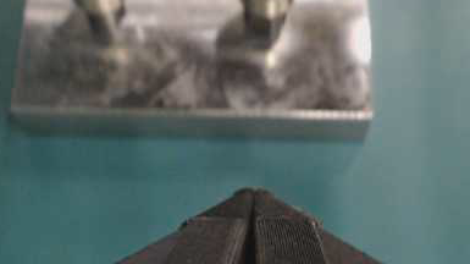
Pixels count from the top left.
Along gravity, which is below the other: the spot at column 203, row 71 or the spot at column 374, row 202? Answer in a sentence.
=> It's the spot at column 374, row 202.
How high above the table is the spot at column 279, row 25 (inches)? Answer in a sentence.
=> Its height is 1.0 inches.
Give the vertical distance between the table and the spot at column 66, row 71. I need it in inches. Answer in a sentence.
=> Its height is 0.9 inches.
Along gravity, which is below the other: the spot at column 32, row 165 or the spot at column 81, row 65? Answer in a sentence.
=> It's the spot at column 32, row 165.
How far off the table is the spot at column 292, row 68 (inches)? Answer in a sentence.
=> It's 0.9 inches up.
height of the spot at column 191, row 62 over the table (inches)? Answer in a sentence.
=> Its height is 0.9 inches.
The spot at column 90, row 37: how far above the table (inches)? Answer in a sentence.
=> Its height is 0.9 inches.
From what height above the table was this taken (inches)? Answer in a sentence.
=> It's 12.2 inches up.
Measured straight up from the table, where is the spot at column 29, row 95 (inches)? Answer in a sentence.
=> It's 0.9 inches up.
